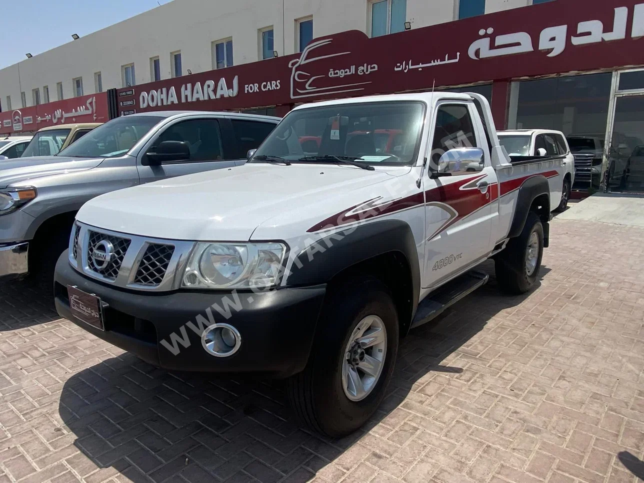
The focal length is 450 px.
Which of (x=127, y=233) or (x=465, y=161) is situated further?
(x=465, y=161)

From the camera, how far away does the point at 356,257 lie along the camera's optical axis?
245cm

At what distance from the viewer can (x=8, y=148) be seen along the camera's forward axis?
32.8 ft

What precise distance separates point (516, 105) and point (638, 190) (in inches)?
154

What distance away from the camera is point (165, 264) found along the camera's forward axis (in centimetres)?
228

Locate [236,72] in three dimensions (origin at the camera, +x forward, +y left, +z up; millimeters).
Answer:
(19031, 3566, 7079)

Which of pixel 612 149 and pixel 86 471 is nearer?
pixel 86 471

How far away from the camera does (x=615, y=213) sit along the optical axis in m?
9.95

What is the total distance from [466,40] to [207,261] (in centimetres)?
1247

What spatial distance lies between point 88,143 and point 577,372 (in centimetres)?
560

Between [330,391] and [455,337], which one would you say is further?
[455,337]

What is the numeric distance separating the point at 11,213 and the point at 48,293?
3.28 feet

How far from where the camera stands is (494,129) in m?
4.39

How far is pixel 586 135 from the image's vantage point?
12.6 m

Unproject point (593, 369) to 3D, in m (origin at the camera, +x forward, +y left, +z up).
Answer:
(3.49, -2.08, -0.98)

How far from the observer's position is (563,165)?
6172 mm

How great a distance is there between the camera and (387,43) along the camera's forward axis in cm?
1406

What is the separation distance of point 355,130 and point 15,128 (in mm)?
38460

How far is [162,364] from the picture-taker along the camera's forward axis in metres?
2.23

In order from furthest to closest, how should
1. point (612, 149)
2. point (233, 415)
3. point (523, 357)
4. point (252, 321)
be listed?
point (612, 149), point (523, 357), point (233, 415), point (252, 321)

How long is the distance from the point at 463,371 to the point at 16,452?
293 cm

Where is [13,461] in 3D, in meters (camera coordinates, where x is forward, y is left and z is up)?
(2.46, 1.67, -1.19)

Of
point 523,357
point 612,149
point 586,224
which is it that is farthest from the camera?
point 612,149
